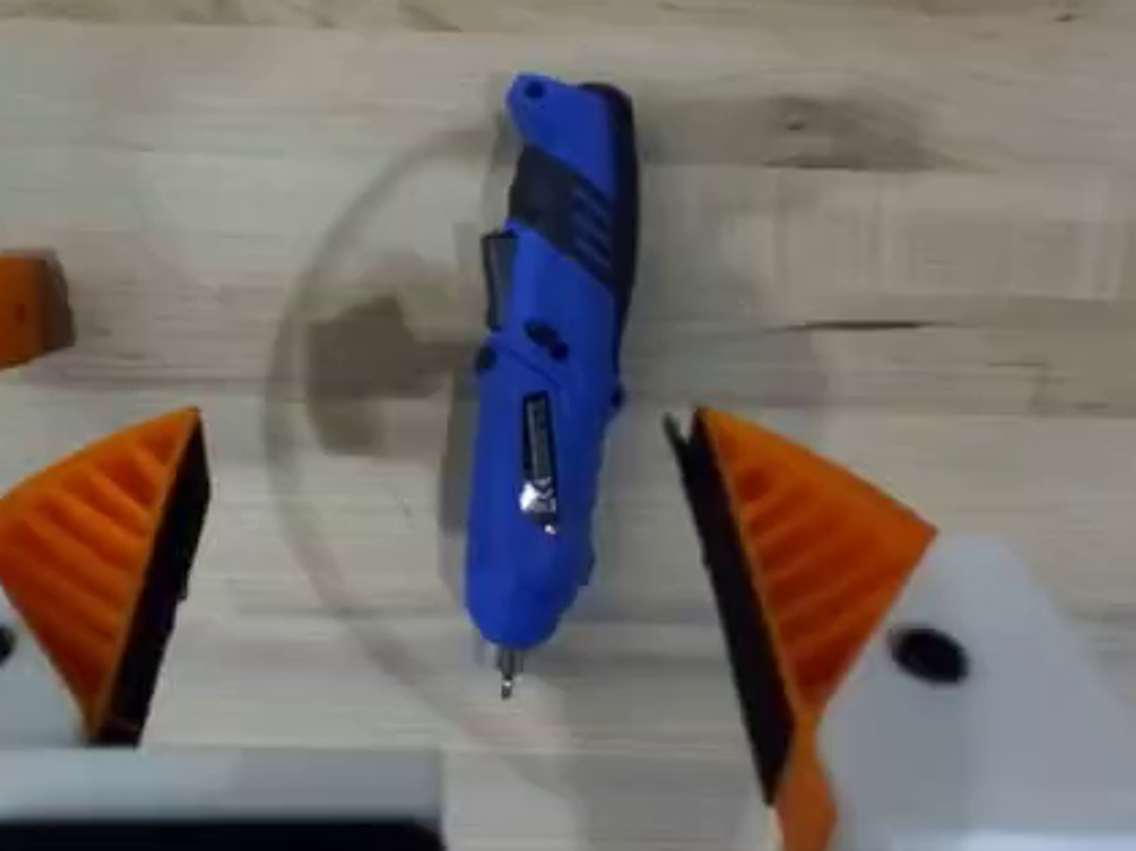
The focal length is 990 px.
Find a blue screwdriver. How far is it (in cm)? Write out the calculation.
Pixel: (543, 378)
Edges: (478, 380), (621, 394)
Apparent size = √((621 - 478)² + (394 - 380)²) = 144 px
Real size ≈ 5.1 cm
Depth = focal length · real size / apparent size = 990 · 5.1 / 144 = 35.1 cm
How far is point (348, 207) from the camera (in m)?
0.374
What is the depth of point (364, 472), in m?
0.389
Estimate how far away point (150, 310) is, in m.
0.380
